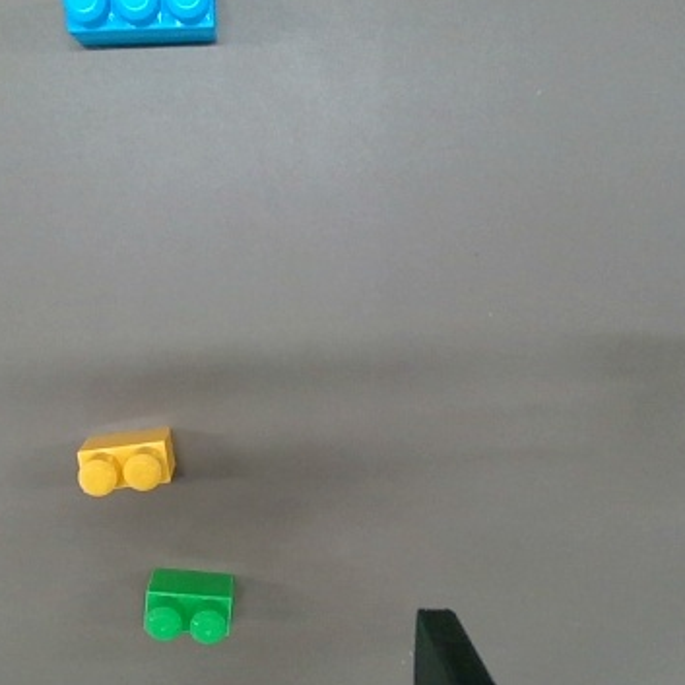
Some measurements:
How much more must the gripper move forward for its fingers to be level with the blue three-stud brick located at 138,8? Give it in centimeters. 31.3 cm
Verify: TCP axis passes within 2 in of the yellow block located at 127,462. Nope
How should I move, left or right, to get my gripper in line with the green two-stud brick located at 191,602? Left
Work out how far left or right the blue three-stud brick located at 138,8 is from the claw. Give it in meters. Left by 0.055 m
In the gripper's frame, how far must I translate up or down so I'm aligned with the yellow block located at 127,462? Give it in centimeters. Down by 5.4 cm
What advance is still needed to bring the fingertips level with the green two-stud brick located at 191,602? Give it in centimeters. 36.4 cm
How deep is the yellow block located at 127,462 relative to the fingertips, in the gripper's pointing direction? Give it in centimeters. 35.3 cm
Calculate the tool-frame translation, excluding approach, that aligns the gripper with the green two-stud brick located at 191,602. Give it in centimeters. Left by 2.9 cm / down by 15.9 cm
